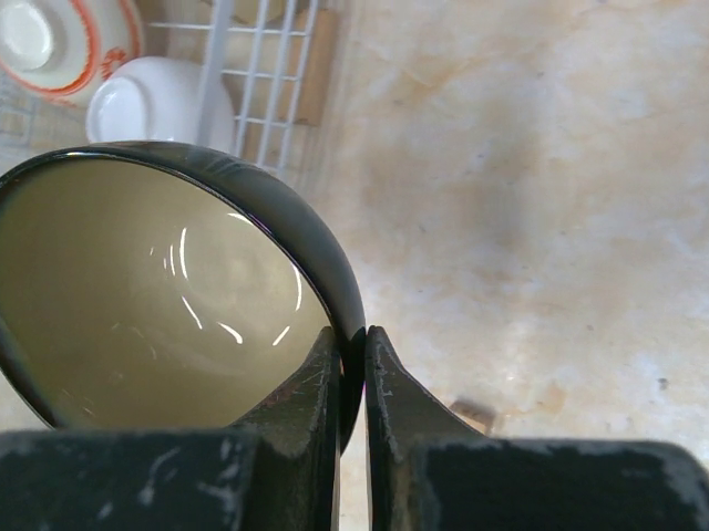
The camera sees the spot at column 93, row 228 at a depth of 15.4 cm.
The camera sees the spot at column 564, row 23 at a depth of 26.1 cm.
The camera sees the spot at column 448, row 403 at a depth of 29.8 cm.
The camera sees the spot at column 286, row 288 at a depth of 16.8 cm.
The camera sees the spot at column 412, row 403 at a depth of 8.6 cm.
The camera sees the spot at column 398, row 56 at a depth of 30.8 cm.
